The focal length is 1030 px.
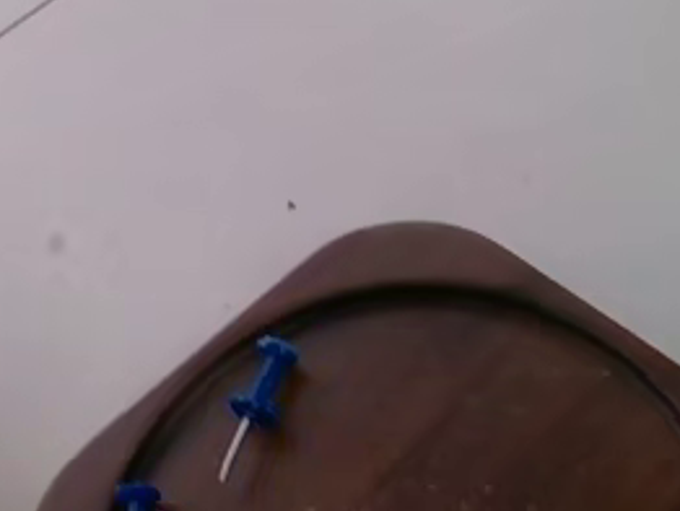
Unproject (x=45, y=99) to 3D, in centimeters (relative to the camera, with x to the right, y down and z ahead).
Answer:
(-6.9, -3.7, 23.2)

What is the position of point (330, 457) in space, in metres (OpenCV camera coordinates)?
(-0.002, 0.030, 0.153)

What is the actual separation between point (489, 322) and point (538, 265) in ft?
0.054

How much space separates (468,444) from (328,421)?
21 mm

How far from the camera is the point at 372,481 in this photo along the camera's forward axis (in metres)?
0.149

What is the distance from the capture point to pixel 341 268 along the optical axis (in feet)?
0.554

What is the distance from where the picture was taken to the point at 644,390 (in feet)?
0.481

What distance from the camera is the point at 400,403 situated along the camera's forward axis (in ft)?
0.509

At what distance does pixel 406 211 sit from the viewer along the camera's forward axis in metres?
0.184

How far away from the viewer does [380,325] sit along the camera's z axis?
163mm

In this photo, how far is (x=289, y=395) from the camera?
0.524 feet

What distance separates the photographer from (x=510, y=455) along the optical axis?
0.146m

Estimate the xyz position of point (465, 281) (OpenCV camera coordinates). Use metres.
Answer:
(0.019, 0.004, 0.162)

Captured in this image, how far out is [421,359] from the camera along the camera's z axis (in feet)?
0.519
